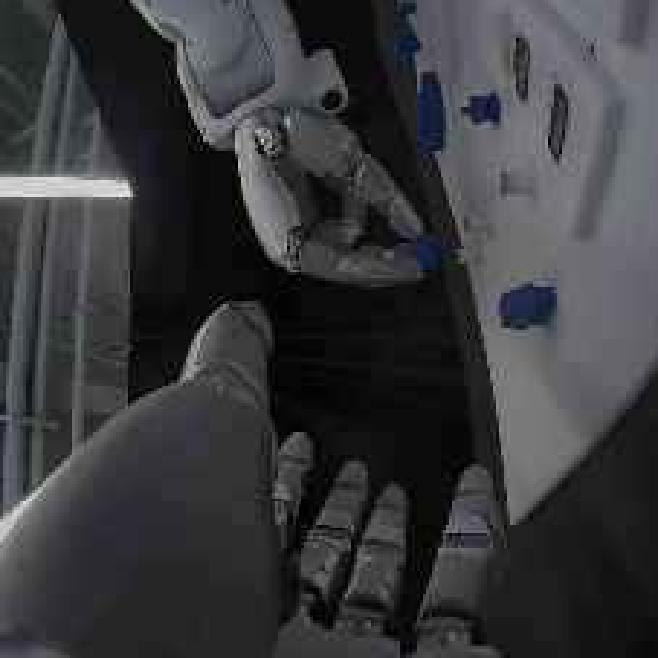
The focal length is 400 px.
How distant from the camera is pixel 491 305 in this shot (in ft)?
0.772

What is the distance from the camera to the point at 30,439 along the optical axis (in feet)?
5.141

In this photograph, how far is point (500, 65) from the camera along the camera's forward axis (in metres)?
0.152

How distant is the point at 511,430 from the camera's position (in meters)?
0.210

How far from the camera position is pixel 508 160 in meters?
0.180

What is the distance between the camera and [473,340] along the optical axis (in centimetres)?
30.2

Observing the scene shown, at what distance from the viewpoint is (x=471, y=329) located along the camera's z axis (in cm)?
30.7

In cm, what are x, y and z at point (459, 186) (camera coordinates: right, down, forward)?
(9.4, -7.8, 27.5)

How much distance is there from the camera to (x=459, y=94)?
0.237 m

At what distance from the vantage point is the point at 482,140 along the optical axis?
211mm
